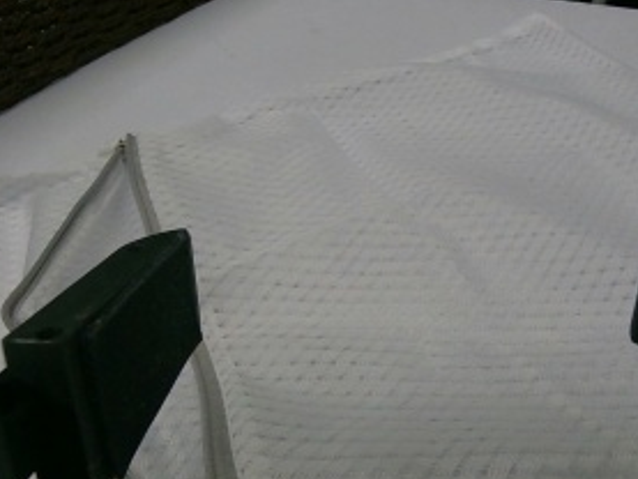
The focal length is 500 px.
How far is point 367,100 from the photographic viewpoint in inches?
12.08

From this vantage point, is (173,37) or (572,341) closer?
(572,341)

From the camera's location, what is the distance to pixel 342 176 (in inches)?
10.07

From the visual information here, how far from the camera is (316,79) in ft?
1.11

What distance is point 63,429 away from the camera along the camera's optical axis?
6.6 cm

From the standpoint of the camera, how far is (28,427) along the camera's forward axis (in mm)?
65

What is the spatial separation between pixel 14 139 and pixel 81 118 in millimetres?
41

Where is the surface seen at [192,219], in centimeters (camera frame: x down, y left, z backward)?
(-0.9, 5.9, -24.4)

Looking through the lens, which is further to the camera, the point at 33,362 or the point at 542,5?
the point at 542,5

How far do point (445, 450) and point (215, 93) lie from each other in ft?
0.90

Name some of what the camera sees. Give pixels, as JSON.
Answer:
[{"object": "white mesh laundry bag", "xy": [482, 256]}]

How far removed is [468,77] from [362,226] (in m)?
0.14

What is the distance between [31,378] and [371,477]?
113 mm

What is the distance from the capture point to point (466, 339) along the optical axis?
17.9 centimetres

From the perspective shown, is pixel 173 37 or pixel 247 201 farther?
pixel 173 37

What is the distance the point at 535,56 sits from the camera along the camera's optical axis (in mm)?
320

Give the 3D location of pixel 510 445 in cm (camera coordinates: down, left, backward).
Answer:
(6.4, -5.9, -15.0)

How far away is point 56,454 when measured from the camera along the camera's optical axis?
6.7 centimetres
